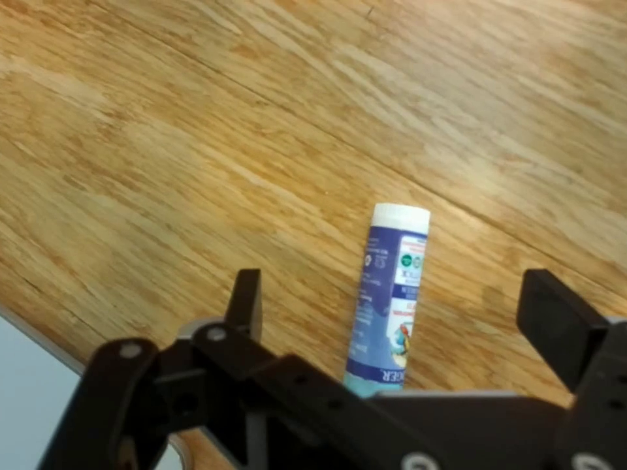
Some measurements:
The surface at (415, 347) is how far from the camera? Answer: 20.5 cm
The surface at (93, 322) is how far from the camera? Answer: 23.7 cm
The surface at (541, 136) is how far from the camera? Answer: 20.0 cm
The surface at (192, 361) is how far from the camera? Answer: 11.1 cm
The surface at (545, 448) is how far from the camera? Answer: 8.4 cm
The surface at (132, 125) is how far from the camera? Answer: 23.8 cm
